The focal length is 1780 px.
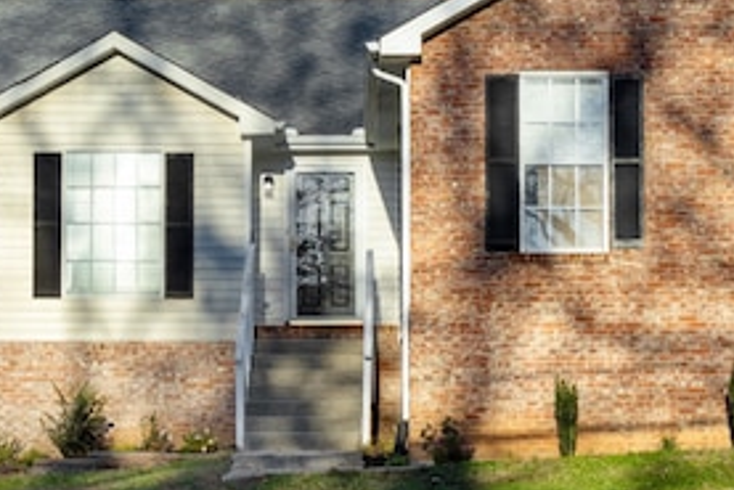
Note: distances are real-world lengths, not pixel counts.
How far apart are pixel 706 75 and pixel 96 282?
23.5 feet

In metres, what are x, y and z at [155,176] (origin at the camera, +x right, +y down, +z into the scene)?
(-2.40, -0.78, 20.25)

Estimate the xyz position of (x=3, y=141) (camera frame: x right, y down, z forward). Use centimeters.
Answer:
(-412, -117, 2028)

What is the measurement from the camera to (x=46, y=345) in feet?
66.2

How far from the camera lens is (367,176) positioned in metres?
21.3

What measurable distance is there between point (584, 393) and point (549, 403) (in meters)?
0.36

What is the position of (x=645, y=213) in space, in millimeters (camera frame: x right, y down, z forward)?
(2787, -316, 17883)

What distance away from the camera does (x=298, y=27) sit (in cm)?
2487

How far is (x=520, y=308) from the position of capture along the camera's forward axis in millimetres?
17825

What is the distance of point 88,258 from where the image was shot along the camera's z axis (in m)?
20.2

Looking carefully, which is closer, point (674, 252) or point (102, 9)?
point (674, 252)

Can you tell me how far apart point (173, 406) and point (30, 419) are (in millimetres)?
1662

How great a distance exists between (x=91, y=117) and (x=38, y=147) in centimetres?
68

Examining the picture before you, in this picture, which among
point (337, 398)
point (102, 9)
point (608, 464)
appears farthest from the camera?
point (102, 9)

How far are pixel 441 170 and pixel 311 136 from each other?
138 inches

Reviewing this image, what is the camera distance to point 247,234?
793 inches

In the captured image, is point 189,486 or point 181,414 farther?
point 181,414

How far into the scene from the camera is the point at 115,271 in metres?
20.2

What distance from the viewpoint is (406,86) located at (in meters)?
18.0

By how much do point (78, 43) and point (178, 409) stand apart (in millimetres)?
6324

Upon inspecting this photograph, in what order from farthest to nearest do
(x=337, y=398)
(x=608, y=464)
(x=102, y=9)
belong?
(x=102, y=9)
(x=337, y=398)
(x=608, y=464)

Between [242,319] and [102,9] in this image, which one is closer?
[242,319]

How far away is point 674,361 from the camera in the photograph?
58.5ft
